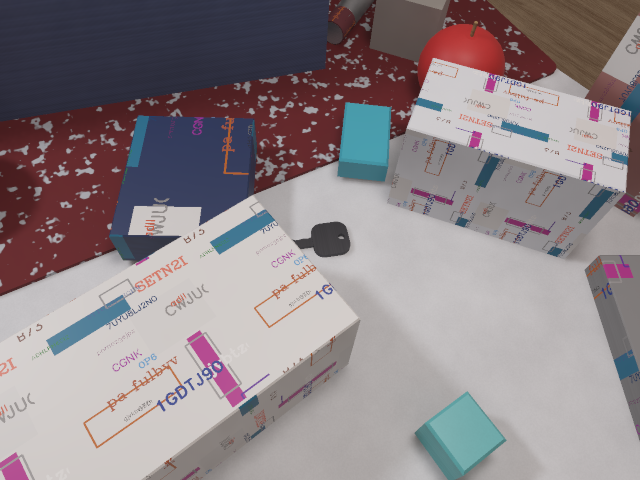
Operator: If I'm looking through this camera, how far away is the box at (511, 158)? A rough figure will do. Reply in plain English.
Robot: Close to 271 mm.
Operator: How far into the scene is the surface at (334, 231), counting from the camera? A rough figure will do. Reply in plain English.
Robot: The camera is 324 mm from the surface at (334, 231).
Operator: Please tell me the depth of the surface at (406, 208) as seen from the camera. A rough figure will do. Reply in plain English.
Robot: That's 338 mm.
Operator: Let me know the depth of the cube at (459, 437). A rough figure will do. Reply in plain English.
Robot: Estimated at 241 mm.
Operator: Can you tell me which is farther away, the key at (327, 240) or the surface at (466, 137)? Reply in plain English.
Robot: The key at (327, 240) lies farther out.
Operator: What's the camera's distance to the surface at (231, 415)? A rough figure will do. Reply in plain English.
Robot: Approximately 204 mm.
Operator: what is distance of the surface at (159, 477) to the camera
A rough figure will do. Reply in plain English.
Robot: The depth is 201 mm.
